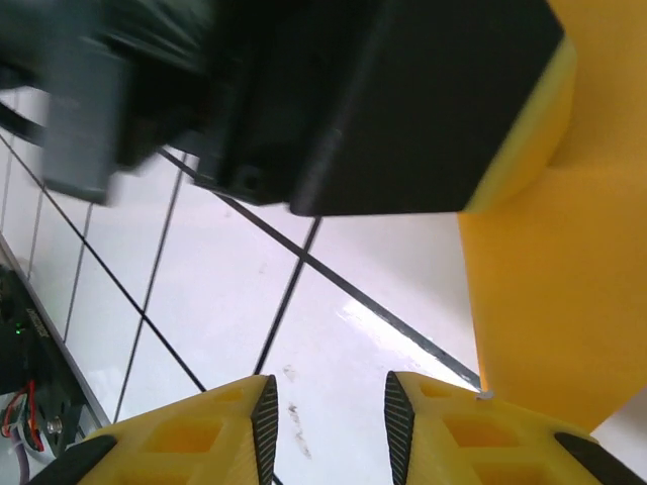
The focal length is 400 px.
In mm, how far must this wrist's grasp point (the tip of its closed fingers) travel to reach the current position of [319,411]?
80

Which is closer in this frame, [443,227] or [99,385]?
[443,227]

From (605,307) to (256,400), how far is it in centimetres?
9.2

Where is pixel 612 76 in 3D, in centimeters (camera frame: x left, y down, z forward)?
(-7.4, -4.4, 10.2)

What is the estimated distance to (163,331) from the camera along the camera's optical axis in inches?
9.39

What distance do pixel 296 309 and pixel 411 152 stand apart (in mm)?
110

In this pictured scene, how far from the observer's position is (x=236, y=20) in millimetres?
65

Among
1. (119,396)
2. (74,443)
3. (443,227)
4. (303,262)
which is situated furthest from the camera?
(74,443)

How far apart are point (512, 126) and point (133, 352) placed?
0.265 meters

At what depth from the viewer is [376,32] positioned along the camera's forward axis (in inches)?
2.52

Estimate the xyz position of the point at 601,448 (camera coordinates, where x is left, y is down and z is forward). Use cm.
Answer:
(-4.2, 3.0, 5.9)

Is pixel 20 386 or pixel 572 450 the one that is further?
pixel 20 386

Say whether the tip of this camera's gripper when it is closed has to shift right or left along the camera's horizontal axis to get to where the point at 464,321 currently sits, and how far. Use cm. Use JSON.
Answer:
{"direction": "right", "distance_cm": 4.3}

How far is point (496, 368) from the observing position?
122mm

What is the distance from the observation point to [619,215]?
102 millimetres

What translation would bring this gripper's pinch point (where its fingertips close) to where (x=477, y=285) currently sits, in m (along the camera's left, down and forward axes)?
(-0.046, -0.022, 0.031)

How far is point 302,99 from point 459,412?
6.4cm

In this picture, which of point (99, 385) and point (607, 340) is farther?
point (99, 385)

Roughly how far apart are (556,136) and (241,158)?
75 mm

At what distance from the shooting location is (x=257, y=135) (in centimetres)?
7.7

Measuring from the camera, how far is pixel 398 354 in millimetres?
142

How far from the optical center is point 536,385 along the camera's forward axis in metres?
0.115

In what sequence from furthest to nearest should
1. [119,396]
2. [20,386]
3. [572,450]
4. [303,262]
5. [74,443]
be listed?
[20,386]
[74,443]
[119,396]
[303,262]
[572,450]

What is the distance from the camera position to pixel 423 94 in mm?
70

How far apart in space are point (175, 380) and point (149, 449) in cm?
18.5

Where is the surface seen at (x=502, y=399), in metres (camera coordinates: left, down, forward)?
(-0.055, 0.046, 0.120)

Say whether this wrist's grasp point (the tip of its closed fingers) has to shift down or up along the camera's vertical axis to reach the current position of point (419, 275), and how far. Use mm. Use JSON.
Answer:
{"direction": "up", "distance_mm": 25}
